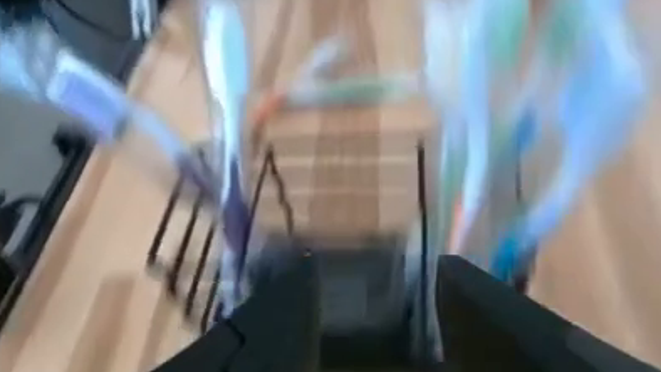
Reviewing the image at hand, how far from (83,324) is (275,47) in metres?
0.294

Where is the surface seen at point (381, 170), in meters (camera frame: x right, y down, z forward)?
(0.035, -0.011, 0.380)

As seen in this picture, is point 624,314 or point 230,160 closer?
point 230,160

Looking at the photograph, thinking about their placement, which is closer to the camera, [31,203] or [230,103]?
[230,103]

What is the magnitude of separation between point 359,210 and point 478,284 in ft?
0.887

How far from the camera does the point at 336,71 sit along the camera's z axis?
467 mm

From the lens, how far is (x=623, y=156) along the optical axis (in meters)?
0.359

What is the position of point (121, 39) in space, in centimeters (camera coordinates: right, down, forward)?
(-30.8, -21.7, 80.1)

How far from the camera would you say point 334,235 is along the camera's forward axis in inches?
13.62

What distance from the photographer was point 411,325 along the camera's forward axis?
23.9cm

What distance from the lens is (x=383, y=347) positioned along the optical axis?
10.23 inches

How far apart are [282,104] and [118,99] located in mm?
258

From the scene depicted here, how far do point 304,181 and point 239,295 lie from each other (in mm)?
156

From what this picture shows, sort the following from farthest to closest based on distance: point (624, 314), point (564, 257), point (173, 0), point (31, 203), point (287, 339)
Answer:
point (173, 0), point (31, 203), point (564, 257), point (624, 314), point (287, 339)

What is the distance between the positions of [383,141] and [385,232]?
0.278 ft

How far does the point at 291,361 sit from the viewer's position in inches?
2.77

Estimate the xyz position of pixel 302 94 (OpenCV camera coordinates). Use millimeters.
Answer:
(-23, -75, 451)

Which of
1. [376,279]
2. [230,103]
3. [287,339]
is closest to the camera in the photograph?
[287,339]

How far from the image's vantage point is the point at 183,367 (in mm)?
63

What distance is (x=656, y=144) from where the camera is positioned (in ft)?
1.188

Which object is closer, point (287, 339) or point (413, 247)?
point (287, 339)

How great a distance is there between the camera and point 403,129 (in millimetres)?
406

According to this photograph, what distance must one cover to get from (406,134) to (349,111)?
0.174 feet
